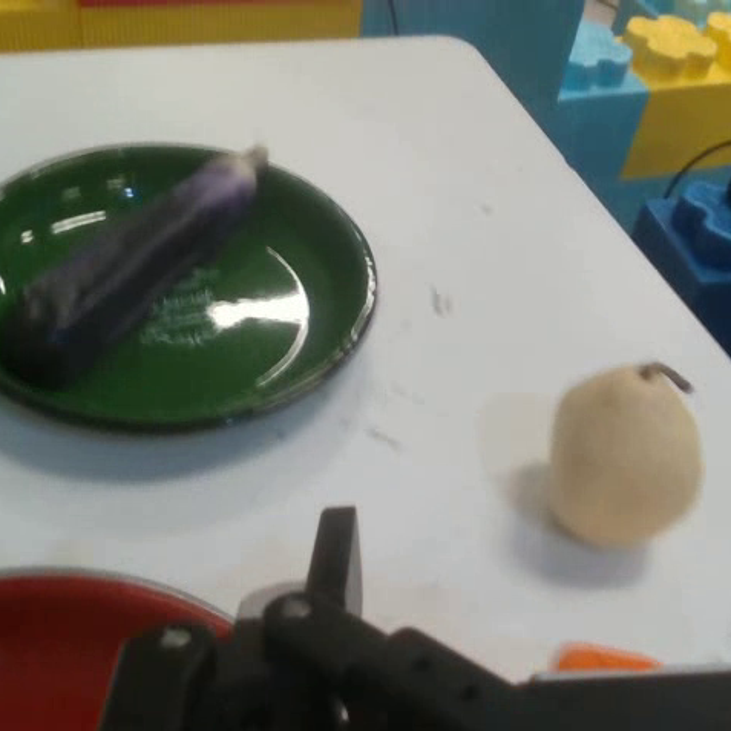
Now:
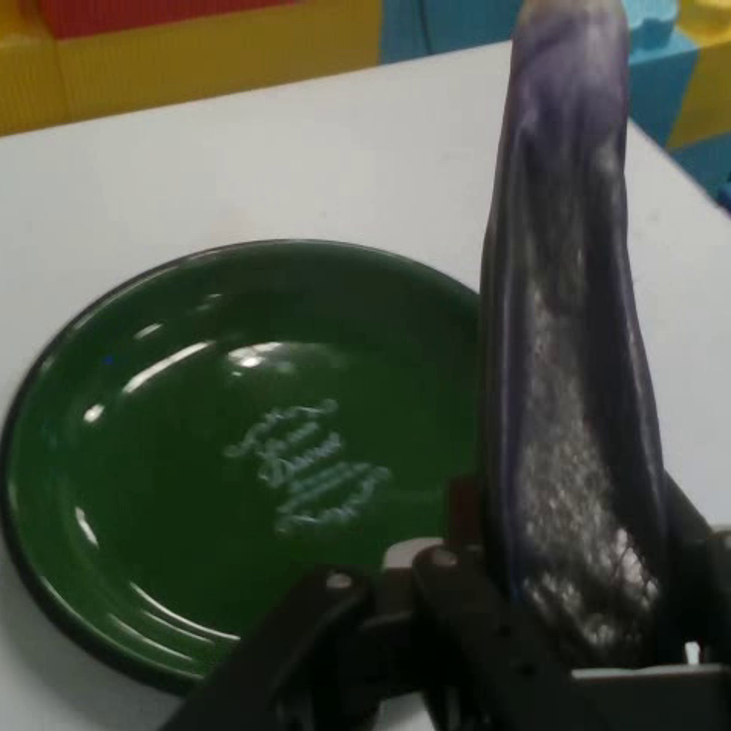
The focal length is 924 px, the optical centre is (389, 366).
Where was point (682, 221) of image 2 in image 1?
[539, 176]
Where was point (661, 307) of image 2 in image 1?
[503, 231]
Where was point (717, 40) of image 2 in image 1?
[668, 85]
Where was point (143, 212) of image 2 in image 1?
[112, 122]
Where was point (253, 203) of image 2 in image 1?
[200, 126]
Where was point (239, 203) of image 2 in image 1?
[189, 125]
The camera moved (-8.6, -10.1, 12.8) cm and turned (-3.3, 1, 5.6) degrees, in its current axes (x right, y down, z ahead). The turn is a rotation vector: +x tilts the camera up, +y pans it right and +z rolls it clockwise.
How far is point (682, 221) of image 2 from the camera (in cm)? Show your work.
Match in image 1: (539, 176)
Lens distortion: small
With the camera's turn undone = (539, 176) rotated by (3.3, -1, -5.6) degrees = (502, 107)
Disparity in x = 502 − 682 = -180 px
Pixels from centre = 502 − 389 = 113 px
Depth = (focal length × move right − pixels from centre × move ahead) / disparity = (924 × (-8.6) − 113 × 12.8) / (-180) = (-7946.4 − 1446.4) / (-180) = -9392.8 / (-180) = 52.2 cm
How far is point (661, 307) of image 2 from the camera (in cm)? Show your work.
Match in image 1: (503, 231)
Lens distortion: small
With the camera's turn undone = (503, 231) rotated by (3.3, -1, -5.6) degrees = (471, 167)
Disparity in x = 471 − 661 = -190 px
Pixels from centre = 471 − 389 = 82 px
Depth = (focal length × move right − pixels from centre × move ahead) / disparity = (924 × (-8.6) − 82 × 12.8) / (-190) = (-7946.4 − 1049.6) / (-190) = -8996 / (-190) = 47.3 cm
